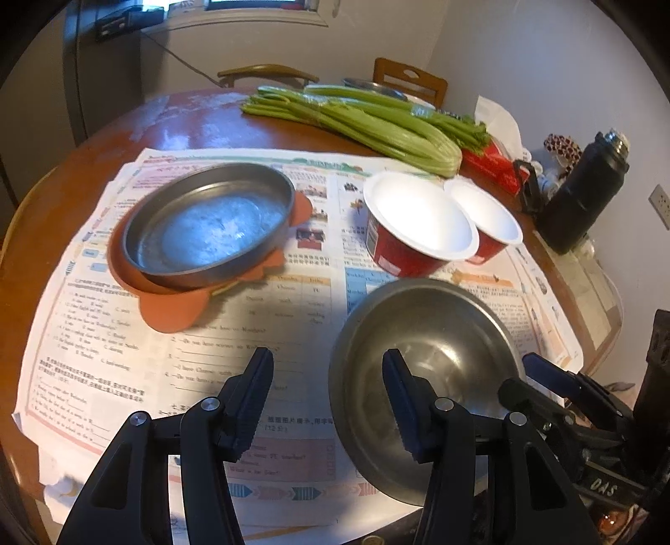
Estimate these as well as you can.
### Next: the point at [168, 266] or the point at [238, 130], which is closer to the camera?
the point at [168, 266]

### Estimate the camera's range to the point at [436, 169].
roughly 35.0 cm

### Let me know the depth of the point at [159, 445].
roughly 5.8 cm

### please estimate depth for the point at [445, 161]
roughly 33.8 cm

